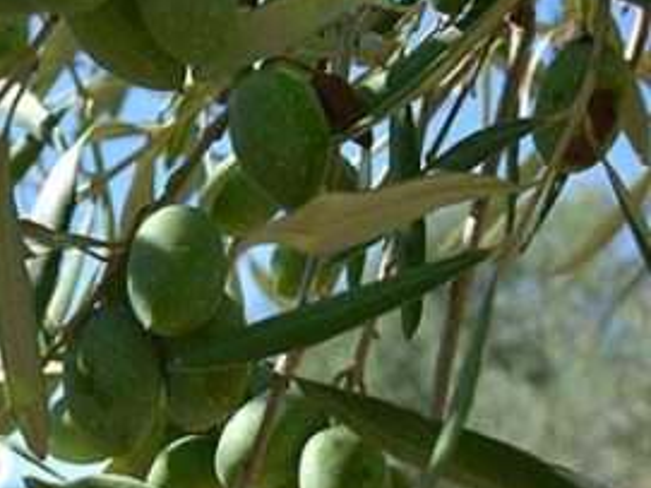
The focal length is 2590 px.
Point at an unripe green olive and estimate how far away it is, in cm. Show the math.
Pixel: (114, 381)
Edge pixels: (106, 306), (121, 453)
Apparent span = √((121 − 106)² + (453 − 306)²) = 148 px
True span ≈ 2.5 cm
Distance from the camera = focal length × true span ÷ apparent span = 2590 × 2.5 ÷ 148 = 43.8 cm
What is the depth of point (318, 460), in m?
0.440
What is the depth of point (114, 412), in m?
0.433
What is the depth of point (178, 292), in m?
0.421
